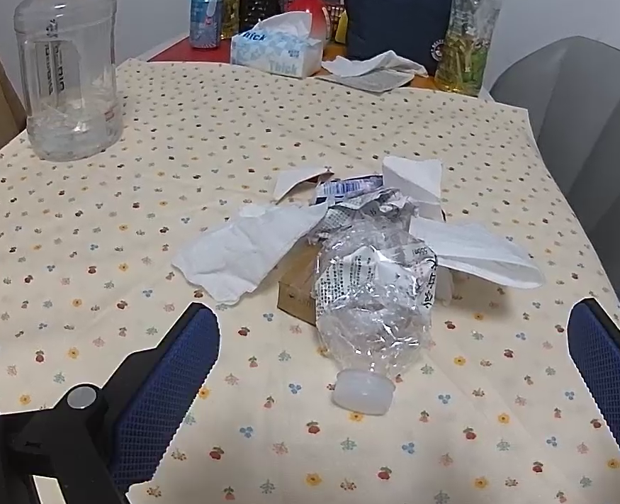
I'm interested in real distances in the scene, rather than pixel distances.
Between point (215, 437) and point (548, 11), the distance is 1.213m.
Measured in 3D, the distance from point (112, 401) to point (613, 66) is 0.922m.
Looking through the camera, point (241, 195) is about 0.399m away.
The estimated depth of point (613, 66) from the camera is 0.640m.
The vector from point (450, 65) to point (241, 195) has a length of 0.493m.
Along the camera's viewing axis, point (112, 401) is 0.078m out.
Relative to the camera, point (215, 437) sits at a depth of 0.221m.
